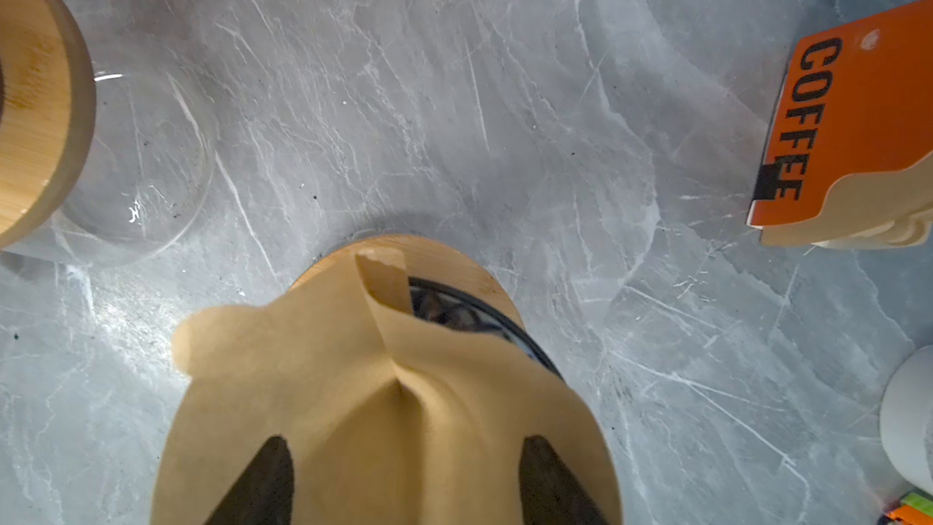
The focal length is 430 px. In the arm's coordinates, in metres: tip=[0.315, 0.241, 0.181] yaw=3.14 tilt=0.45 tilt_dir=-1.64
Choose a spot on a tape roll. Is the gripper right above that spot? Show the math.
Tape roll: at (917, 394)
Going straight down, the gripper lands at: (400, 296)
Error right in the picture ~ 0.315 m
Error up in the picture ~ -0.057 m
Picture right, in the arm's axes = (cos(yaw), sin(yaw)) = (cos(3.14), sin(3.14)) = (-1.000, 0.002)
Picture up, in the arm's axes = (-sin(yaw), cos(yaw)) = (-0.002, -1.000)
Move = error right * picture right + error up * picture up = 0.315 * (-1.000, 0.002) + (-0.057) * (-0.002, -1.000) = (-0.315, 0.058) m
Goal = tip + move = (0.315, 0.241) + (-0.315, 0.058) = (0.000, 0.299) m
Distance to move = sqrt((-0.315)**2 + 0.058**2) = 0.320 m
Lined up (within 0.02 m)? 0.320 >= 0.02, so no
